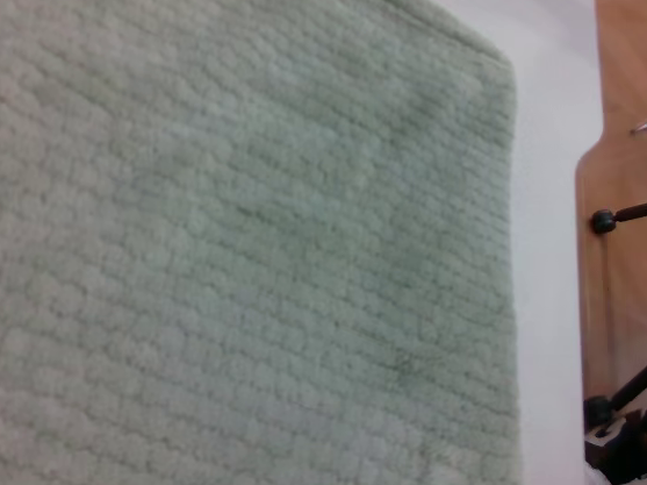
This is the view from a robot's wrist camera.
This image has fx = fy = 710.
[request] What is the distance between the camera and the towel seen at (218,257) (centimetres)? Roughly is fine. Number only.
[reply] 25
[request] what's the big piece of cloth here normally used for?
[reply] drying or wiping things
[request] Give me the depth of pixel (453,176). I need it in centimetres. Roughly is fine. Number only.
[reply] 34
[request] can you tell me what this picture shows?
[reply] a pale green textured cloth, likely a towel, lies on a white surface, with a brown floor and some dark objects visible at the right edge.
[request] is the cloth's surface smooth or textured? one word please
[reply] textured
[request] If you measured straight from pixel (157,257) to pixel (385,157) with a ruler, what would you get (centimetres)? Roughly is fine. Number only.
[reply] 12
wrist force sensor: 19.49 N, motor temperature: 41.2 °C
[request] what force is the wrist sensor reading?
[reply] 19.49 N
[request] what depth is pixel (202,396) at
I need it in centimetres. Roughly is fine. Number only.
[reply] 23
